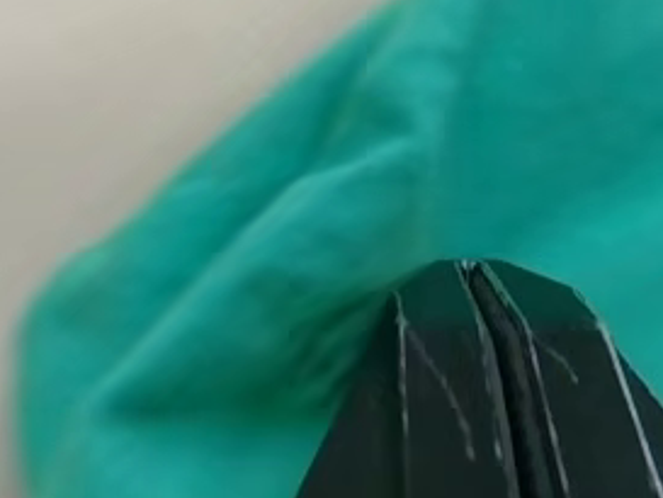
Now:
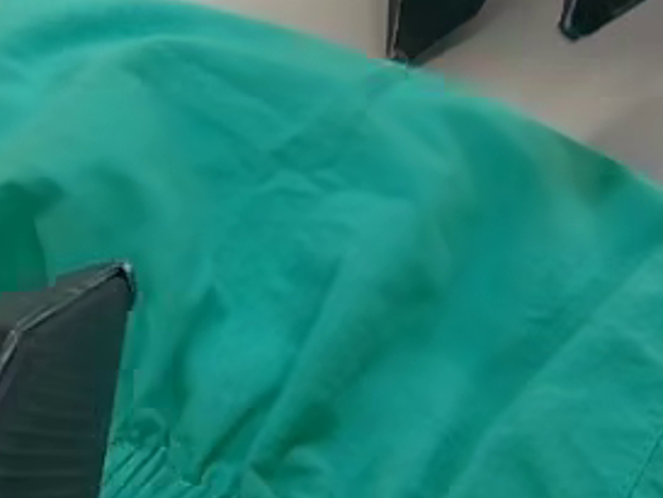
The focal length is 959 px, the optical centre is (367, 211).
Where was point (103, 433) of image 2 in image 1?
on the gripper
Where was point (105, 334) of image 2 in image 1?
on the gripper
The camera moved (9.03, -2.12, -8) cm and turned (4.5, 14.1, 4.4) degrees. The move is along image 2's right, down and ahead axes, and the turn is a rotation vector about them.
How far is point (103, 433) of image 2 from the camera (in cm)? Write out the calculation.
In image 1: it moves with the camera, so can't triangulate
Depth ≈ 9.2 cm
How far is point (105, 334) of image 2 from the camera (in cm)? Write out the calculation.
In image 1: it moves with the camera, so can't triangulate
Depth ≈ 9.2 cm
